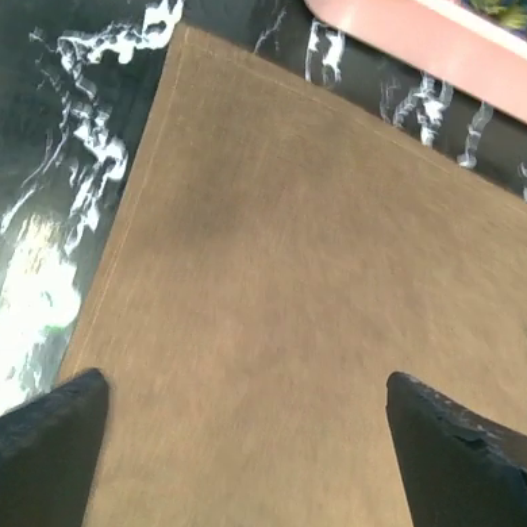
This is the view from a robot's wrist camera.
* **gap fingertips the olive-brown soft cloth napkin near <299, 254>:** 0.16 metres
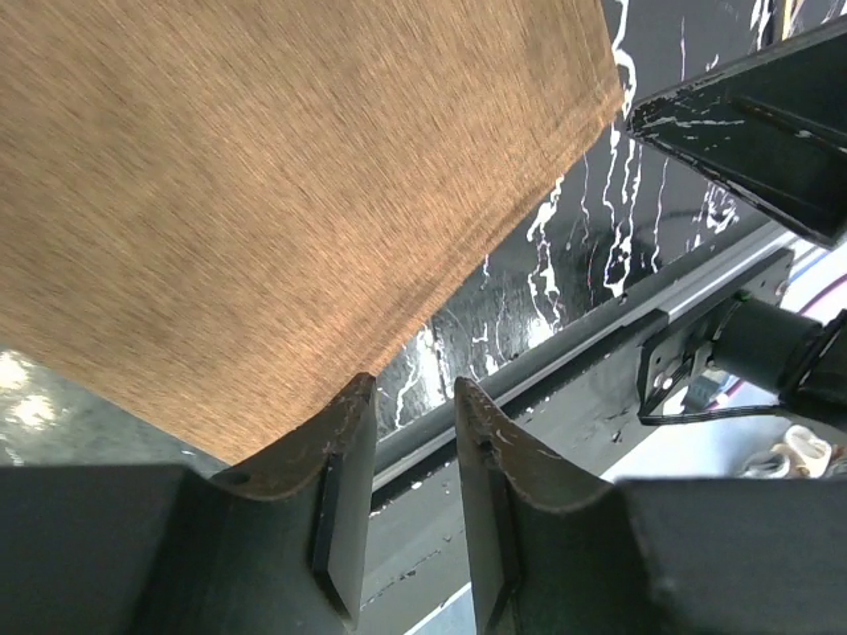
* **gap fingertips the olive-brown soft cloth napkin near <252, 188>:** 0.09 metres
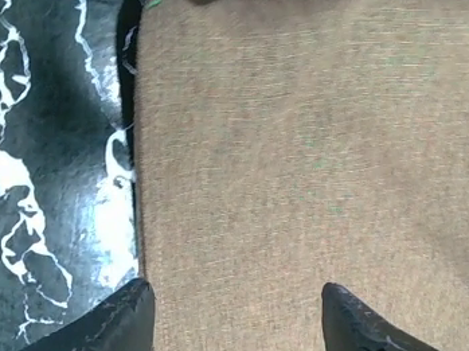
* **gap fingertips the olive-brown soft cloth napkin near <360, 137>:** 0.13 metres
